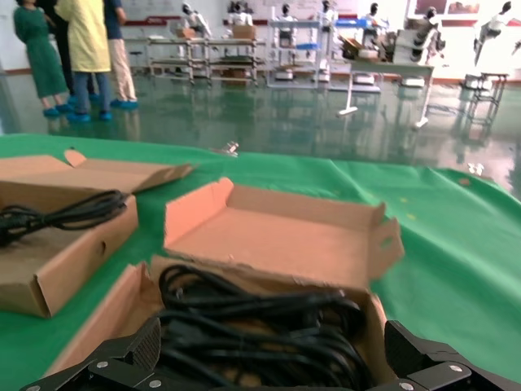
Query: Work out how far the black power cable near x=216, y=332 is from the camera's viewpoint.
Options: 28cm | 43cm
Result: 28cm
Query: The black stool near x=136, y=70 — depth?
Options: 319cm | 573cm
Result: 573cm
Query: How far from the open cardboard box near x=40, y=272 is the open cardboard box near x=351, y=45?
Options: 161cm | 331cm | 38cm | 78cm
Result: 331cm
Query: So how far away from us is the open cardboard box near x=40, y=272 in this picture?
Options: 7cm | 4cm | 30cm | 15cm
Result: 30cm
